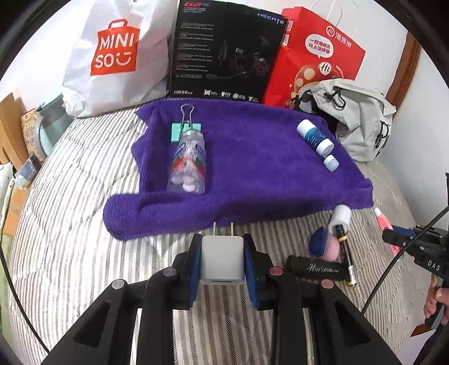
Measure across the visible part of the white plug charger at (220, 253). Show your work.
Real size ≈ 2.6 cm
Edge pixels: (201, 253), (244, 254)
Apparent size = √((244 - 201)² + (254 - 253)²) = 43 px
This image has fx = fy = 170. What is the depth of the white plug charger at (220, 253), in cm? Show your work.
Distance from the camera = focal length · real size / apparent size = 170 · 2.6 / 43 = 10.3 cm
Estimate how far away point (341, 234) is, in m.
0.161
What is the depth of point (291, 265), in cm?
15.0
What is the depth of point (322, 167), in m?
0.260
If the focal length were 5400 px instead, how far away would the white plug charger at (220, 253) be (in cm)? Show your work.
Distance from the camera = focal length · real size / apparent size = 5400 · 2.6 / 43 = 326.5 cm
